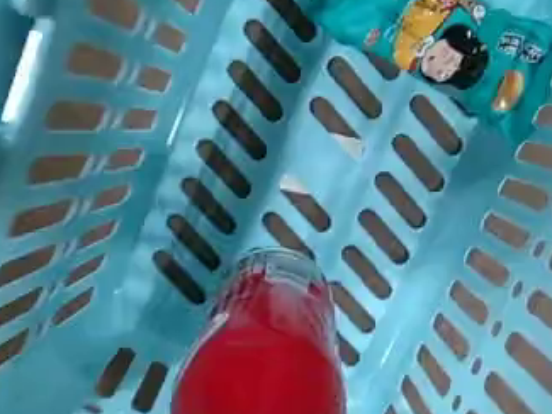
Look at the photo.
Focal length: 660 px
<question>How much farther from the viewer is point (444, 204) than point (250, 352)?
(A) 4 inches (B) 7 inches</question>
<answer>(B)</answer>
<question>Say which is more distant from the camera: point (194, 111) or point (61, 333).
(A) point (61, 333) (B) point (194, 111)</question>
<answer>(B)</answer>
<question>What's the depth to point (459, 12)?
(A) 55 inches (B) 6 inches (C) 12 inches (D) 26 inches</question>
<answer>(C)</answer>
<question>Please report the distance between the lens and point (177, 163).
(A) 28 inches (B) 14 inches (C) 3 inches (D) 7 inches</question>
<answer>(B)</answer>
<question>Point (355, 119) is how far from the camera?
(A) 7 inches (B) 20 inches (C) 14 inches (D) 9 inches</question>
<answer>(C)</answer>
